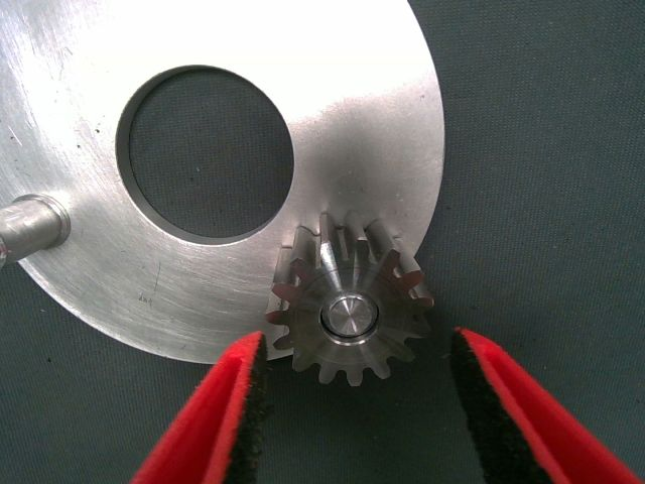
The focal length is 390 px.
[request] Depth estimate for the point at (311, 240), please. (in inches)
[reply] 4.3 in
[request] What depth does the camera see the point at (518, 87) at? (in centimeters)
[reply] 10.9 cm
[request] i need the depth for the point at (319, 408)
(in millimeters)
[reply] 144 mm
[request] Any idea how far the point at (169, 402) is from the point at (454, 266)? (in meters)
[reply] 0.110 m
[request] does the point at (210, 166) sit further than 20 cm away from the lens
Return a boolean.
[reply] false
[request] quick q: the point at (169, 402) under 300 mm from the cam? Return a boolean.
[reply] true
